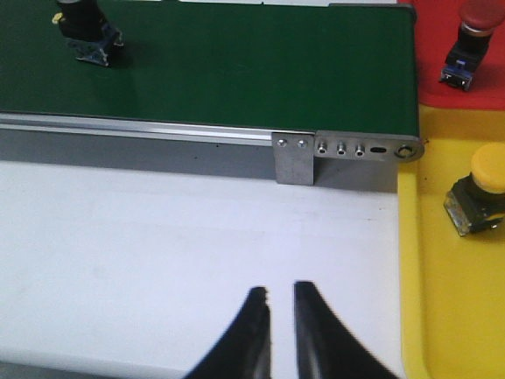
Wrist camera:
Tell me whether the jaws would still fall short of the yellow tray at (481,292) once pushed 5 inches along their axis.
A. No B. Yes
B. Yes
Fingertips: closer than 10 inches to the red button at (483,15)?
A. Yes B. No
B. No
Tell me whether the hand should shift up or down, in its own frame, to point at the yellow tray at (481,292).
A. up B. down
B. down
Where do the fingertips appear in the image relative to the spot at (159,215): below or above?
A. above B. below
B. below
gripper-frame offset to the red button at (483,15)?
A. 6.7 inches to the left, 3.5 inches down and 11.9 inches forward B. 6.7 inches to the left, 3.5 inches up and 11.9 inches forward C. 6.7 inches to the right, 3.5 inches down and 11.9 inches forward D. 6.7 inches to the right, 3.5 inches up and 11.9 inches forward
D. 6.7 inches to the right, 3.5 inches up and 11.9 inches forward
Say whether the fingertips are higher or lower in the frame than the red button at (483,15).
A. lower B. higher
A. lower
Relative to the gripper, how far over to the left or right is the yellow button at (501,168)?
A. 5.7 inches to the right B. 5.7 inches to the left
A. 5.7 inches to the right
